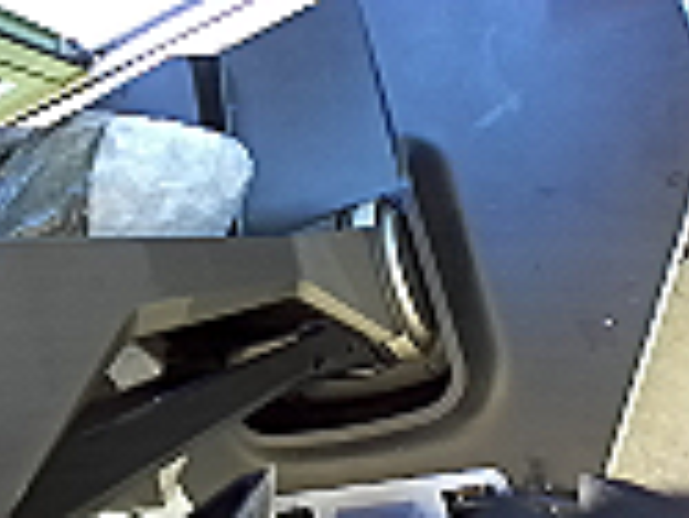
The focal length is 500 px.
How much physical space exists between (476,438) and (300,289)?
0.193 metres

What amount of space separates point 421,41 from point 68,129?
0.922 ft

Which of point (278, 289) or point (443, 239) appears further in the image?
point (443, 239)

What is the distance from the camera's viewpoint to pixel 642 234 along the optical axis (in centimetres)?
33.3

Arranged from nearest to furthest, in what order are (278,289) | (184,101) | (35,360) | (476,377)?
(35,360) < (278,289) < (476,377) < (184,101)

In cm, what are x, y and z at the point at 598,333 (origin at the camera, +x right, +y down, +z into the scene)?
(17.5, 5.2, 33.7)

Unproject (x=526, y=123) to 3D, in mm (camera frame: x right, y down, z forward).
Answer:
(138, -102, 371)

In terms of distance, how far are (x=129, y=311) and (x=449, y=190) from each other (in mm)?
285

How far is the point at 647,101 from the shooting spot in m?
0.340

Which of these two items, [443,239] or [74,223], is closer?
[74,223]

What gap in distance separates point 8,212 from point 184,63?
0.344 m

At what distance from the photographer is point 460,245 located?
37.6cm

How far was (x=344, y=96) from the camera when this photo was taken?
1.562 feet

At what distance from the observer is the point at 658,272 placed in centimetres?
32.7

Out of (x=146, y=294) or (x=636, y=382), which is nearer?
(x=146, y=294)

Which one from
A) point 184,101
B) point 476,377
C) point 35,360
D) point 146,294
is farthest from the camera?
point 184,101

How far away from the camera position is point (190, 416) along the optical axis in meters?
0.179

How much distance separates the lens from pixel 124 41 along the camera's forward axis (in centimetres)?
93.2

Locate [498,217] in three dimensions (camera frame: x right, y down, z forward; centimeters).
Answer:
(11.6, -3.1, 36.9)

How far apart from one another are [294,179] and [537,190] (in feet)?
0.758

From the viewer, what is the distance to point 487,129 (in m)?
0.382

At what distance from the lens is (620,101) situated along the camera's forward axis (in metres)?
0.347

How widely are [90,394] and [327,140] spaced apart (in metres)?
0.377
